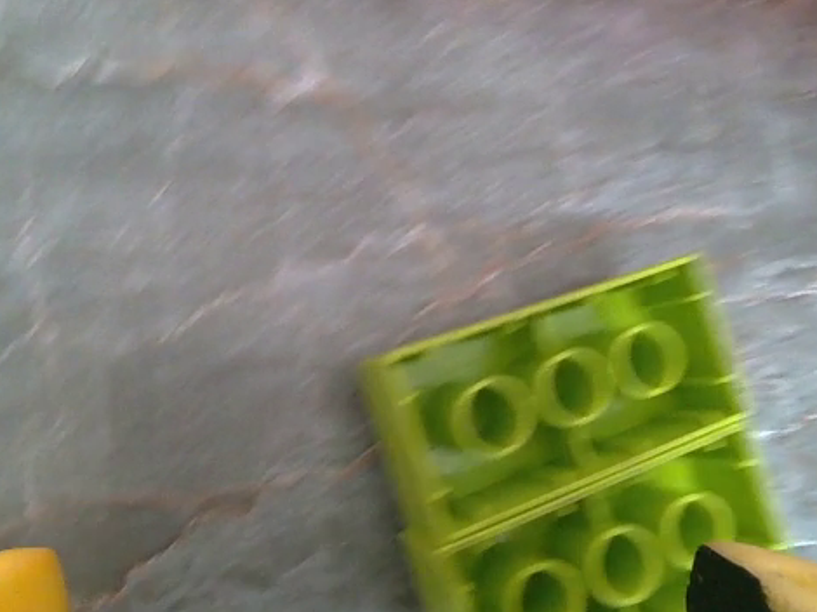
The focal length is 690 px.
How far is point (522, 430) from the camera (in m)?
0.115
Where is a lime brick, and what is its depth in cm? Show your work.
Position in the image: (571, 492)
Edges: (408, 557), (754, 446)
Apparent size = √((754 − 408)² + (557 − 446)²) = 363 px
Physical size ≈ 6.7 cm
Distance = focal length × physical size / apparent size = 690 × 6.7 / 363 = 12.7 cm
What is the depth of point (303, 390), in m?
0.128
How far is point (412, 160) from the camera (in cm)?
13.8
